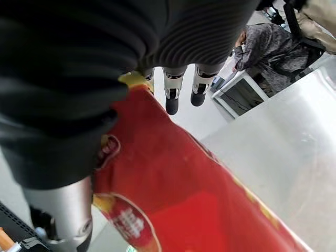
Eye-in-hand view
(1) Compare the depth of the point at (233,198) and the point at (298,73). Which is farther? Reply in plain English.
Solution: It would be the point at (298,73).
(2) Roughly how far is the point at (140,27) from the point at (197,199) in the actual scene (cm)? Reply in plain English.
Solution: Somewhere around 9.4 cm.
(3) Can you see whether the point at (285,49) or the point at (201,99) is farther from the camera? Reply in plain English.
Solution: It's the point at (285,49).
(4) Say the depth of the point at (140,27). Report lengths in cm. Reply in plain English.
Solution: The point at (140,27) sits about 5.7 cm away.
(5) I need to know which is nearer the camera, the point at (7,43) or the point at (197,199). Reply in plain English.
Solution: I'd say the point at (7,43).
